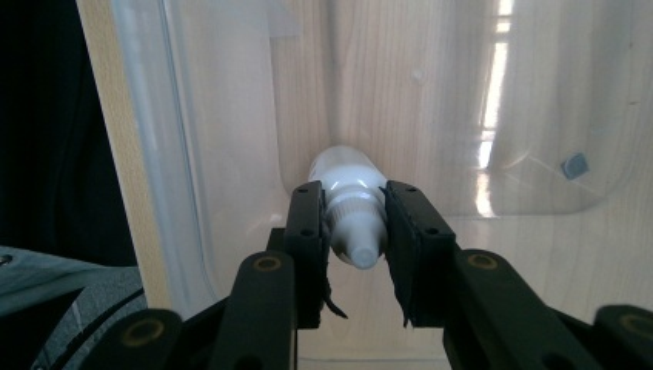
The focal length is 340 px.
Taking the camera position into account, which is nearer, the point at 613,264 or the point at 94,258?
the point at 613,264

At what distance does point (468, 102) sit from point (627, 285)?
0.140 meters

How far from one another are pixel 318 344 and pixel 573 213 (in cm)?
16.1

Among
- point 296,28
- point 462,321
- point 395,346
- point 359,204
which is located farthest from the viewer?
point 395,346

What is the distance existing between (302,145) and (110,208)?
0.179 m

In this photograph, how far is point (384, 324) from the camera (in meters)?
0.199

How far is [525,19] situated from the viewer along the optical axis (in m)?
0.145

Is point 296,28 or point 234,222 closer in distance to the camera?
point 296,28

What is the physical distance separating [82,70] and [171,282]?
14.8cm

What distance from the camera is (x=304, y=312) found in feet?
0.255

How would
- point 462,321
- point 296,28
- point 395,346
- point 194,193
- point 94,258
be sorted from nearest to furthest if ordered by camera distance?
point 462,321, point 296,28, point 194,193, point 395,346, point 94,258

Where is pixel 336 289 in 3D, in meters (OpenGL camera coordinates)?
(0.006, -0.060, -0.193)

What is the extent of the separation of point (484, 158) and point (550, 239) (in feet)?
0.200

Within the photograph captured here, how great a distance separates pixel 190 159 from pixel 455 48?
5.49 inches

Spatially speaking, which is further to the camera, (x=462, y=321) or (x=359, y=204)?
(x=359, y=204)

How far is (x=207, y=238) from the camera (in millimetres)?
186

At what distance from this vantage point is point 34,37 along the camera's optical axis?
0.632ft

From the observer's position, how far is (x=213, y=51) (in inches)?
6.17

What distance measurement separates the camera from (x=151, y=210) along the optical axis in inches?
7.19

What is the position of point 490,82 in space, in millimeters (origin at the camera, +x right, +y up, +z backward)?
(76, 47, -154)

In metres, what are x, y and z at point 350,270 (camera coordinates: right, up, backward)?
(0.014, -0.048, -0.189)

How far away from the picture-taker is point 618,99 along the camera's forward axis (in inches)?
6.05

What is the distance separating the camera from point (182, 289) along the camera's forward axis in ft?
0.646
